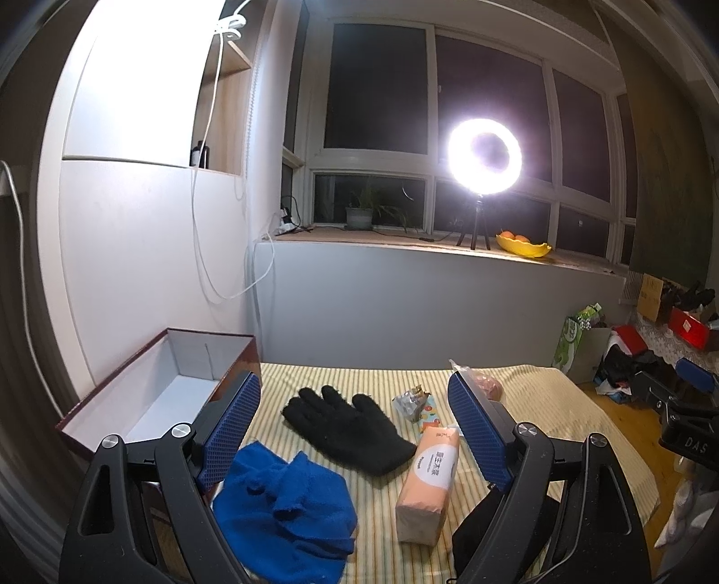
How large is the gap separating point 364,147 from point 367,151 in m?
0.034

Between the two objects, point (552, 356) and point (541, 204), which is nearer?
point (552, 356)

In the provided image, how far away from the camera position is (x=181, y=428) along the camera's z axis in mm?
69

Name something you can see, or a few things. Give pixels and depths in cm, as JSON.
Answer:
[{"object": "open dark red box", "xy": [153, 395], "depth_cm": 35.1}, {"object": "foil wrapper", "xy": [411, 402], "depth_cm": 37.8}, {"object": "peach tissue pack", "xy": [429, 480], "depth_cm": 18.9}, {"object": "black glove", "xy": [348, 426], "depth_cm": 34.1}]

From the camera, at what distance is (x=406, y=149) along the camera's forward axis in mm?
1315

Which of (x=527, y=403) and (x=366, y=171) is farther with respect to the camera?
(x=366, y=171)

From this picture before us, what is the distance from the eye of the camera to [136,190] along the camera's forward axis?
0.296 meters

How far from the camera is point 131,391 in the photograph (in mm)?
299

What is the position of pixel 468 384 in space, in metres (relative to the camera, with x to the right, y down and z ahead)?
(0.046, 0.034, 0.100)

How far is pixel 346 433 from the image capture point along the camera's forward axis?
330mm

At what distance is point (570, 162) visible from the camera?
124.6cm

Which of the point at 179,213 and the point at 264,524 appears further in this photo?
the point at 179,213

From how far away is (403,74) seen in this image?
3.825 ft

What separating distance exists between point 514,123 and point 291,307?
165.5cm

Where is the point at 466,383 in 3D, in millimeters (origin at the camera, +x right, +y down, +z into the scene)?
(45, 34, 101)

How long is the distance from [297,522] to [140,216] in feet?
1.489

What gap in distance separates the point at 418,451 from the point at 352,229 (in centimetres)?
123.1

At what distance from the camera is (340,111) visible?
1262 millimetres
